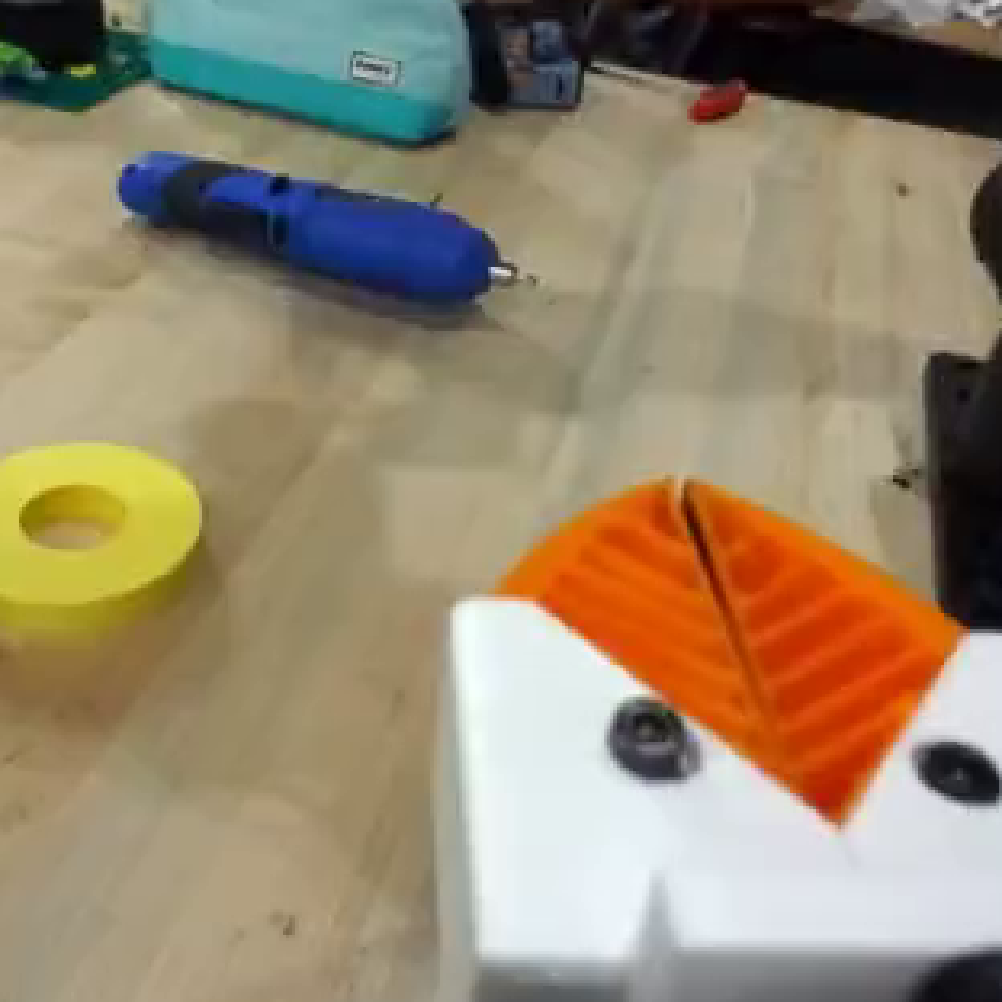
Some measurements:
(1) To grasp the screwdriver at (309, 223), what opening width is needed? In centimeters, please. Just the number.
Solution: 4.5
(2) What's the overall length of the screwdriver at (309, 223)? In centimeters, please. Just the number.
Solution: 21.4
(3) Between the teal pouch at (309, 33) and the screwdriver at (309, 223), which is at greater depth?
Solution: teal pouch
